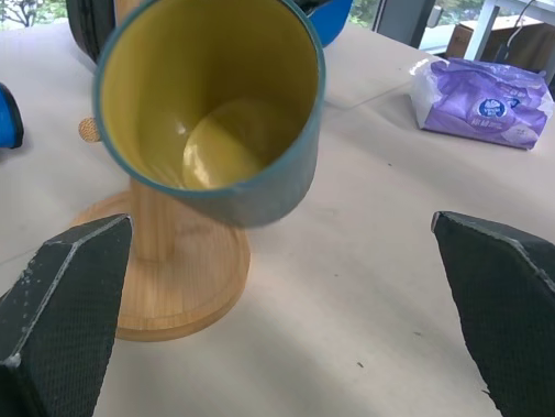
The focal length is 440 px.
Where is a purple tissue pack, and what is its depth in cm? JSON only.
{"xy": [481, 101], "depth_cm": 42.2}
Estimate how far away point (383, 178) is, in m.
0.379
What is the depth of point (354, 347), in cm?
24.3
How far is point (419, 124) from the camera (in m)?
0.456
